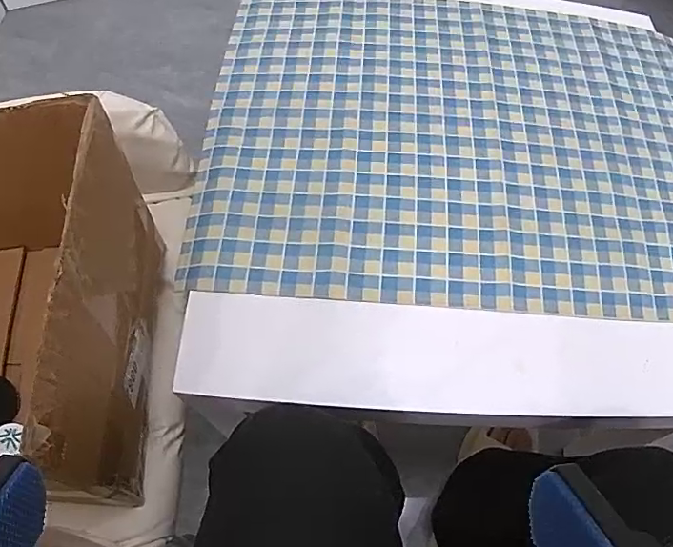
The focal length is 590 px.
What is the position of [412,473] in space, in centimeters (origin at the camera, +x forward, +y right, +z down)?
(88.3, 12.3, 31.1)

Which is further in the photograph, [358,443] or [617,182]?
[617,182]

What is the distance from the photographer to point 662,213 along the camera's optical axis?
0.539 meters

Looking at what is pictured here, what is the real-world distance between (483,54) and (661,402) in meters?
0.422

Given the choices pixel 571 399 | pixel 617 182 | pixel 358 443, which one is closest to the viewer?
pixel 358 443

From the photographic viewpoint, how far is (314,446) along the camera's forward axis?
0.394 metres

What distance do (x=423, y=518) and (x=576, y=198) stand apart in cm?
55.2

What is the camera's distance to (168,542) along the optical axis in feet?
1.599

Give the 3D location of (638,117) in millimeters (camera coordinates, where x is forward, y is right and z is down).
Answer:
(596, 347, -179)

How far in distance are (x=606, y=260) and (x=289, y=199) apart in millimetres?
307

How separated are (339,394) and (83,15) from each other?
1.392 metres

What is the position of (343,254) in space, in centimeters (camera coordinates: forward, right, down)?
(52.4, 0.6, -1.7)

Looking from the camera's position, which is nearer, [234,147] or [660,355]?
[660,355]

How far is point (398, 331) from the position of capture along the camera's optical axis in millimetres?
492

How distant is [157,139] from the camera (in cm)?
56.0

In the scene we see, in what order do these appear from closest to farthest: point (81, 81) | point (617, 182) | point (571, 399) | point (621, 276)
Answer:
1. point (571, 399)
2. point (621, 276)
3. point (617, 182)
4. point (81, 81)

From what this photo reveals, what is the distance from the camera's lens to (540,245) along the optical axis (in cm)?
52.5

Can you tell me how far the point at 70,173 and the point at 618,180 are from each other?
20.89 inches

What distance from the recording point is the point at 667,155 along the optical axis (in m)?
0.572

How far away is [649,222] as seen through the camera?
53.4cm

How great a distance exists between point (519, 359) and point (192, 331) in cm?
28.0

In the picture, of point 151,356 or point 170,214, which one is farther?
point 170,214

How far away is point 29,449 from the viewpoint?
0.913 ft
